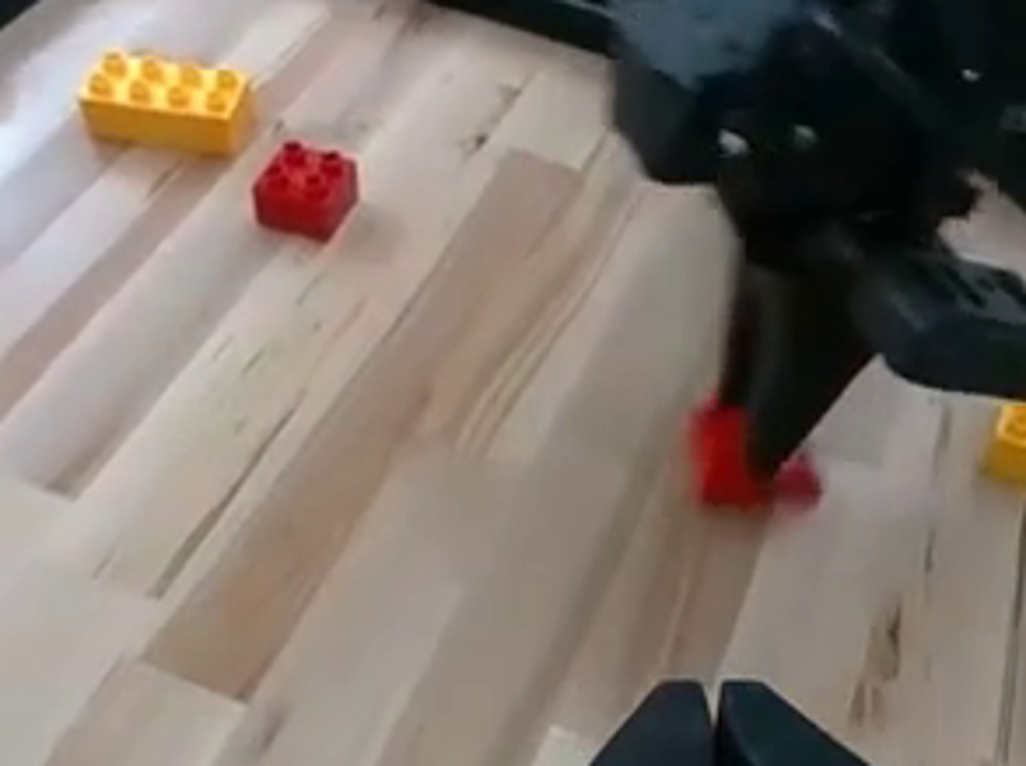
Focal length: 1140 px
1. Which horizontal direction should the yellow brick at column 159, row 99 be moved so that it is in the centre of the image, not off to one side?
Right.
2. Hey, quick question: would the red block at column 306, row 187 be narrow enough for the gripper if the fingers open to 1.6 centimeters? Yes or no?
No.
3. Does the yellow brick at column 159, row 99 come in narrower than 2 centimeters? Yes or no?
No.
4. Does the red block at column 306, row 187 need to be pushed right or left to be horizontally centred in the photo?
Right.
